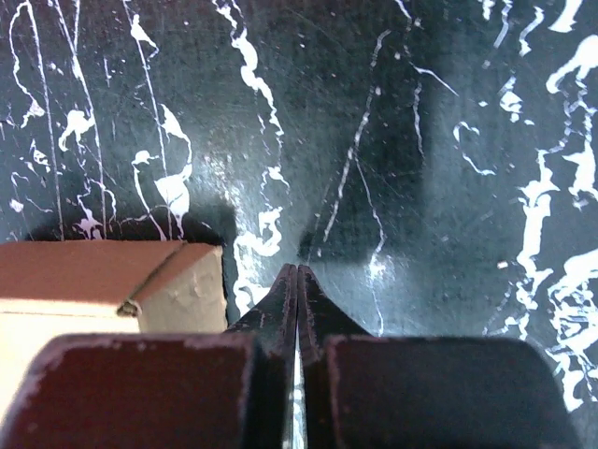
Out of the surface at (118, 372) and the surface at (292, 96), the one further from the camera is the surface at (292, 96).
The z-distance from the camera to the surface at (253, 319) is 9.0 cm.
As the crow flies, the surface at (561, 133) to the surface at (292, 96) is 9.6 cm.
The distance between the lens and the surface at (561, 133) is 12.7 cm.
The estimated depth of the surface at (485, 289) from the camera is 15.4 cm.
The estimated distance from the surface at (485, 289) to the surface at (118, 372) is 15.4 cm.
In this image, the depth of the surface at (440, 135) is roughly 13.3 cm.
Between the surface at (253, 319) and the surface at (440, 135), the distance is 9.5 cm.
